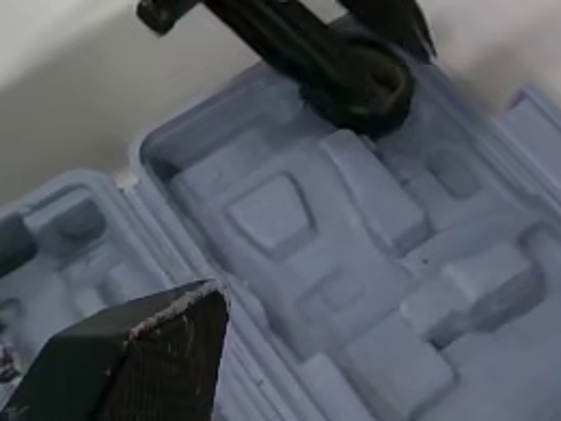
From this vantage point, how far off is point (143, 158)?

0.339m

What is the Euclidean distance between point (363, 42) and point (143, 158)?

0.098m

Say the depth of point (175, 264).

0.317m

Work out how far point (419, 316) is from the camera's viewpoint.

0.296m

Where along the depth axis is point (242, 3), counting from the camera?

0.308m

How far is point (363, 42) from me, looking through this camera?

0.345m

